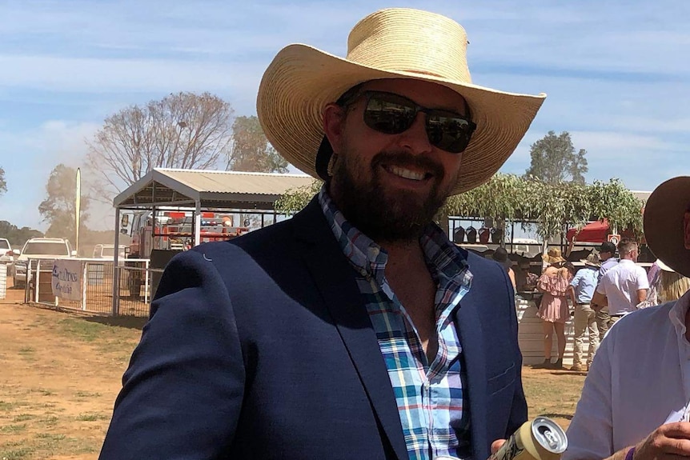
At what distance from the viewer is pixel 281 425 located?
5.43ft

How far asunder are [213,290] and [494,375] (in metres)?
0.81

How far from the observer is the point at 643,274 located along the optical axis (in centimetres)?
989

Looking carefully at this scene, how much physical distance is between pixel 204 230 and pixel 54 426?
49.1 feet

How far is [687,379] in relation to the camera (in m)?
2.29

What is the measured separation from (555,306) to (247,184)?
29.0 feet

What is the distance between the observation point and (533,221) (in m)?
21.3

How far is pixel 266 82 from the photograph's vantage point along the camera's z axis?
2459 mm

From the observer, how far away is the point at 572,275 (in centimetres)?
1329

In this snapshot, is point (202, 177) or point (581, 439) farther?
point (202, 177)

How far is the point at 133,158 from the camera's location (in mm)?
47781

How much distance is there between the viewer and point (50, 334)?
55.4ft

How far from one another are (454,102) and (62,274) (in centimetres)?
2133

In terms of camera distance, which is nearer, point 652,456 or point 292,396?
point 292,396

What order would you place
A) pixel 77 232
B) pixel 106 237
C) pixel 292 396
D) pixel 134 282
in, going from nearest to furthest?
pixel 292 396, pixel 134 282, pixel 77 232, pixel 106 237

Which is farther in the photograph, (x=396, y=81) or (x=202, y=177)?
(x=202, y=177)

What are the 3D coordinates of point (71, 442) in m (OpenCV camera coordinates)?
(-2.63, 2.05, 7.76)

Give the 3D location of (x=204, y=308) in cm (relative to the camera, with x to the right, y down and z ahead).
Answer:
(-29, 16, 166)

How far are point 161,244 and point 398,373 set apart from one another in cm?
2452

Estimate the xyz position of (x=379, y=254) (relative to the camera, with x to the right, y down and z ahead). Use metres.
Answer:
(0.08, 0.06, 1.98)

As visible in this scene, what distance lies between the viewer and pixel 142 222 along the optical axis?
29203 mm

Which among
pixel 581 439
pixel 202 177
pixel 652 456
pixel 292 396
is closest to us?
pixel 292 396

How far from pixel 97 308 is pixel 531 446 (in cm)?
2182
